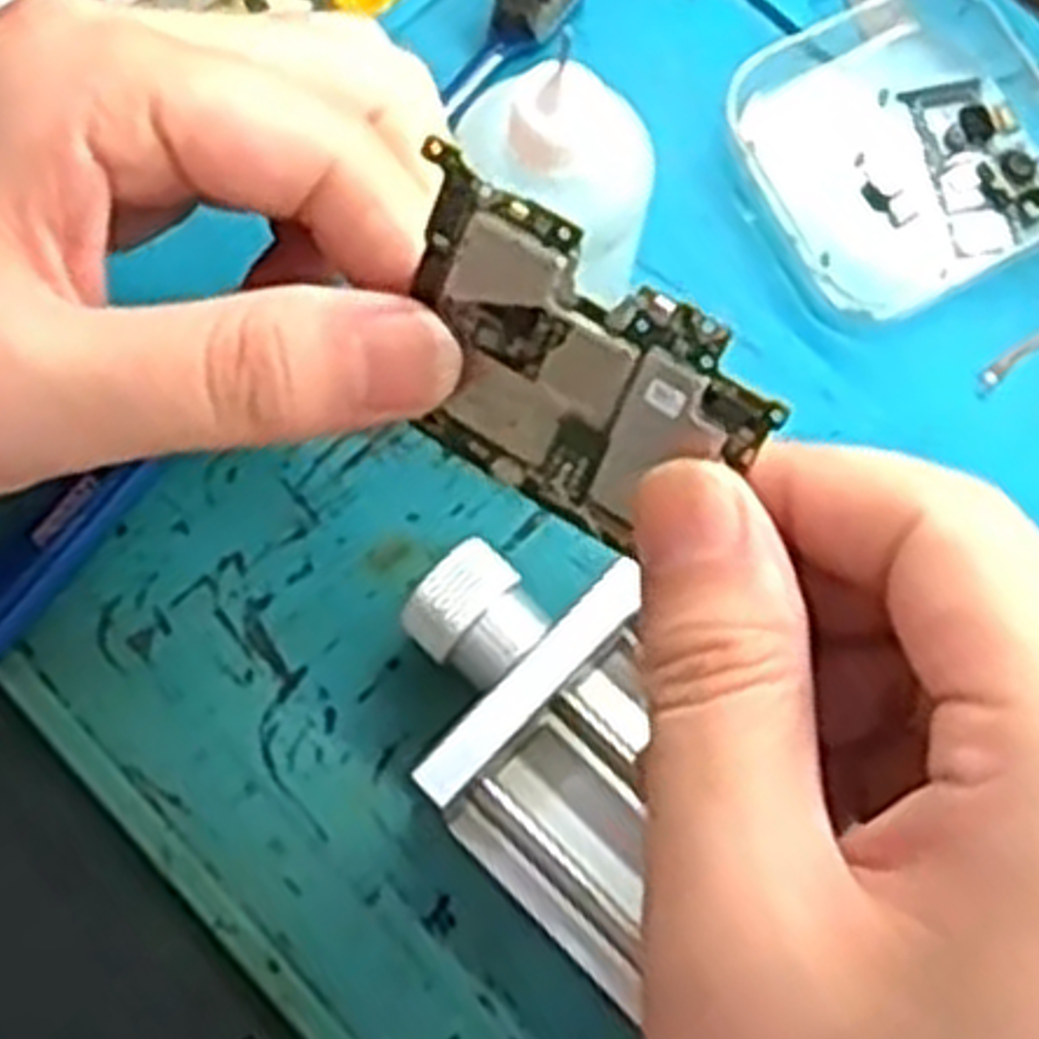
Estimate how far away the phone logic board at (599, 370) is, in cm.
23.4
